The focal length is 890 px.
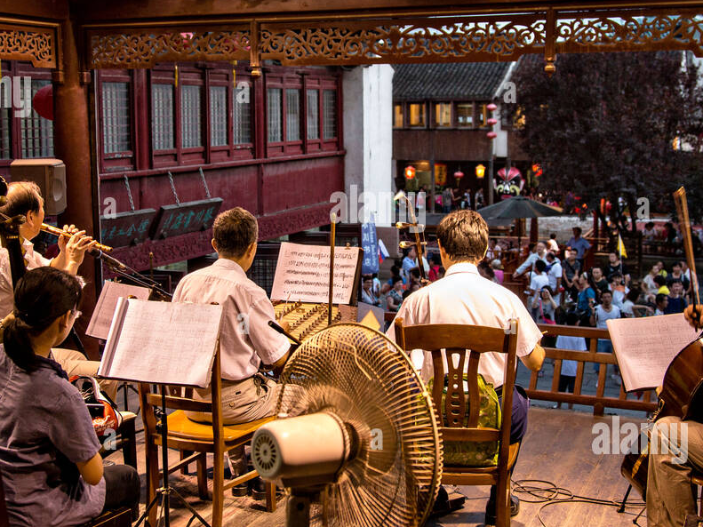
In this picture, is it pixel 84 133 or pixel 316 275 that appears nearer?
pixel 316 275

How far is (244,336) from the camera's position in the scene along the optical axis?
4.56 m

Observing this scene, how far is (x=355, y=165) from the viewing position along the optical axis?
20740mm

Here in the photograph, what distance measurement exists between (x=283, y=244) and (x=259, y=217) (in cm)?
1199

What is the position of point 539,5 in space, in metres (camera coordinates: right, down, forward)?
(1.27, -1.75, 5.93)

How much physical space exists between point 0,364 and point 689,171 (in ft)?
72.2

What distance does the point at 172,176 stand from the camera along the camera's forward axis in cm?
1482

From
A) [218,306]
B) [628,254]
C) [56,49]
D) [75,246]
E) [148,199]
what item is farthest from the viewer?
[628,254]

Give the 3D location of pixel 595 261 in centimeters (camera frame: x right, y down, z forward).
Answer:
(567, -4, 2037)

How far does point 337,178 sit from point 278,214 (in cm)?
293

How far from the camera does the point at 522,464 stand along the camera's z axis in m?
5.55

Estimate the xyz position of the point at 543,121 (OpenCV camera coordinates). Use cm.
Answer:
(517, -383, 2365)

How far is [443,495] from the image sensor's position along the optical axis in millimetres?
4768

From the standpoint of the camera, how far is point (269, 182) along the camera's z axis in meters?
17.8

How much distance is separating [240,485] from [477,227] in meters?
2.22

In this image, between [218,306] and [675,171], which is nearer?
[218,306]

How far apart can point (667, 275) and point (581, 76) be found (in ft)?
26.8

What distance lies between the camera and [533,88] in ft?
78.5

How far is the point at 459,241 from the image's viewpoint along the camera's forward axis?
419 centimetres

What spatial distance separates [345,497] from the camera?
7.91 feet

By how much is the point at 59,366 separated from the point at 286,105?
15.5 meters

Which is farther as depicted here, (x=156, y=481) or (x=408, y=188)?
(x=408, y=188)

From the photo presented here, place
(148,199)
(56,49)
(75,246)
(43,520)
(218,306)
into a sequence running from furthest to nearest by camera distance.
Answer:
(148,199), (56,49), (75,246), (218,306), (43,520)
